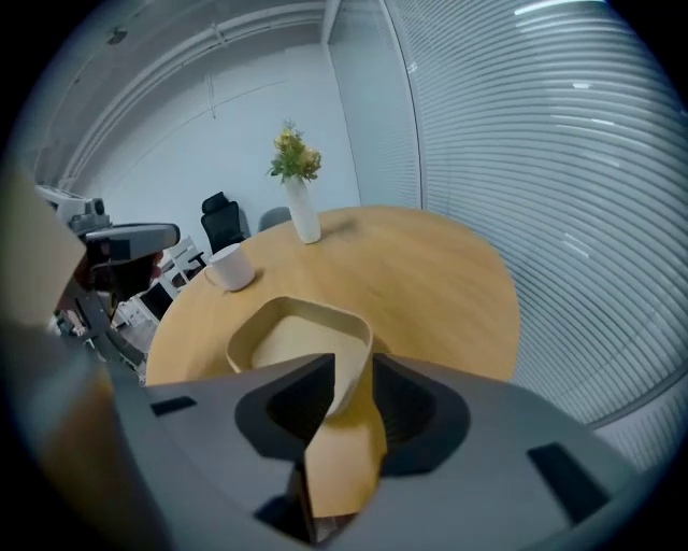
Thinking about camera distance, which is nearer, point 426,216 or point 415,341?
point 415,341

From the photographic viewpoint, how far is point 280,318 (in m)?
0.244

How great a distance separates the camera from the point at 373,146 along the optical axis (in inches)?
40.60

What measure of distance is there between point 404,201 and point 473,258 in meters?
0.752

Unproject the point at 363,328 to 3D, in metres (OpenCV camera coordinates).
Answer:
(0.018, 0.062, 0.179)

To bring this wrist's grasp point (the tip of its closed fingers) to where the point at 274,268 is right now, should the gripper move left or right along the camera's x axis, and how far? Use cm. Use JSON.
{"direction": "left", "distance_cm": 19.1}

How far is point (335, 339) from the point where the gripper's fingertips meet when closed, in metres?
0.079

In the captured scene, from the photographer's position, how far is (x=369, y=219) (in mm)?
635

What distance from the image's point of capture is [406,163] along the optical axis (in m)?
0.754

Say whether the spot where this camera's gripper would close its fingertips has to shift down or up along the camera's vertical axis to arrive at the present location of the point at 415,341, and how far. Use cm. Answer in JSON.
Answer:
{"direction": "down", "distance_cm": 3.0}

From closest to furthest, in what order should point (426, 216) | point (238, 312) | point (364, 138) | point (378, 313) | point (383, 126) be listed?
point (378, 313) → point (238, 312) → point (426, 216) → point (383, 126) → point (364, 138)

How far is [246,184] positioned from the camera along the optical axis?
62.16 inches

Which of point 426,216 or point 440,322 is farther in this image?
point 426,216

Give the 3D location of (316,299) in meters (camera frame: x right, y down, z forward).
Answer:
(-0.056, 0.045, 0.283)

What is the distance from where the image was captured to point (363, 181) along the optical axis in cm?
149.2

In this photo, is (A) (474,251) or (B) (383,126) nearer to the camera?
(A) (474,251)

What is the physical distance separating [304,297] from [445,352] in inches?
9.36

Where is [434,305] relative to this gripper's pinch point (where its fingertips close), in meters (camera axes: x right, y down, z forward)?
(0.138, -0.007, 0.120)

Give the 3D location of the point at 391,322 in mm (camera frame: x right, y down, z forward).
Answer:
(60, 66, 217)

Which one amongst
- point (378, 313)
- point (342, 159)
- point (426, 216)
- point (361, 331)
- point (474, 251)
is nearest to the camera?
point (361, 331)

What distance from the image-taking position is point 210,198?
144.5cm

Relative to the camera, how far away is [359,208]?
2.712 feet

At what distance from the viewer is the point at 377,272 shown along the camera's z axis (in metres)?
0.320

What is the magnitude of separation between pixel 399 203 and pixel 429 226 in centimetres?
60.9

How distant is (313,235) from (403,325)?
0.394 metres

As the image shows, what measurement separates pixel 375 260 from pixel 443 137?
24.12 inches

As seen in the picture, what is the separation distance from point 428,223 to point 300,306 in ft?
1.616
